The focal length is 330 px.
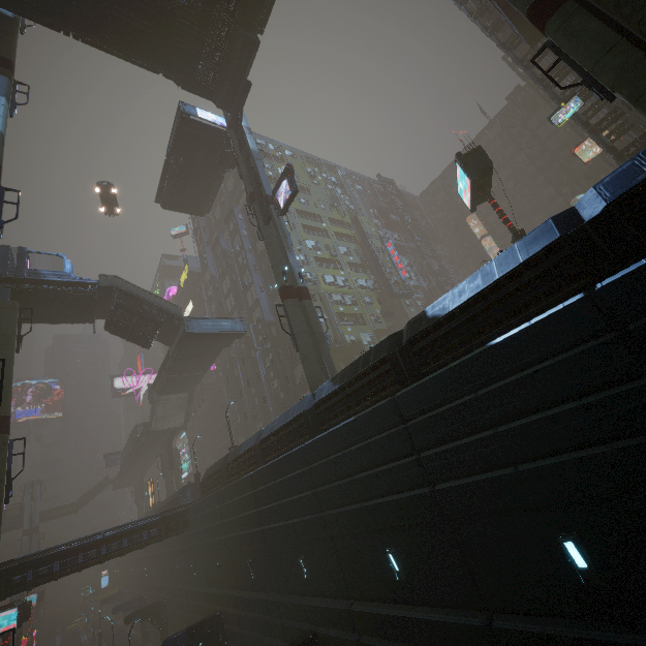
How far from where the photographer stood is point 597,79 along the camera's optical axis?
1031 centimetres

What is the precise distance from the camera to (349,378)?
13144mm

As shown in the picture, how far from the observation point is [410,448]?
10.2 m

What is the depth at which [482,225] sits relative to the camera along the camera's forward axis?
224 ft

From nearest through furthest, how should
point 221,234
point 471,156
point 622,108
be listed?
point 471,156
point 622,108
point 221,234

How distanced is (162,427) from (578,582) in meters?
49.0

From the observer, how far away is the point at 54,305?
26.8 m

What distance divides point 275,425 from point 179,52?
28.0 m

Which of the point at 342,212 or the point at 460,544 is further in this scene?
the point at 342,212

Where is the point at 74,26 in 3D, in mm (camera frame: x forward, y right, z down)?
(21941, -16528, -19782)

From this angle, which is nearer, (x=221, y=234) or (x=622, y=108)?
(x=622, y=108)

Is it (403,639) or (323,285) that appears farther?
(323,285)

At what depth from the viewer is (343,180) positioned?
62.2m

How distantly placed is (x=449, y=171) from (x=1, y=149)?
7451 centimetres

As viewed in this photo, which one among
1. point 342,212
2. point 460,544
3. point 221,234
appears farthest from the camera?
point 342,212

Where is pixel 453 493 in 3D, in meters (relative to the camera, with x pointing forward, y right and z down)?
(9.07, 3.56, 4.66)

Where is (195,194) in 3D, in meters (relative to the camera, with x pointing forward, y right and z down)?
(35.85, -13.81, -13.95)

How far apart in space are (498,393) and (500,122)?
77.1m

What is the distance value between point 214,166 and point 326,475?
3205cm

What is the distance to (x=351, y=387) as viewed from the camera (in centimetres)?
1301

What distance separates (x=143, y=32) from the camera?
23.2m

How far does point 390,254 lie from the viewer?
52268mm

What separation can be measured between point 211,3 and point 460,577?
34418 millimetres
